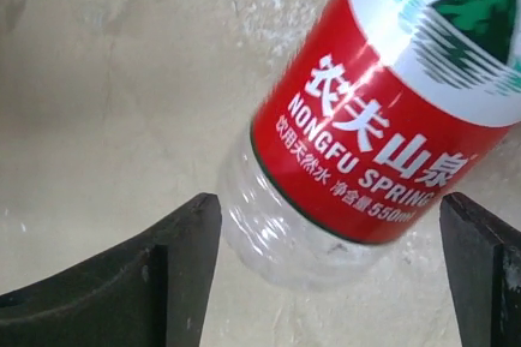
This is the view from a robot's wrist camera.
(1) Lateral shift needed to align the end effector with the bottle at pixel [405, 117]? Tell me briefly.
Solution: 1.8 centimeters to the right or so.
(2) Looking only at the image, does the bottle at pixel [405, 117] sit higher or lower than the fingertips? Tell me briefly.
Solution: In the image, the bottle at pixel [405, 117] appears higher than the fingertips.
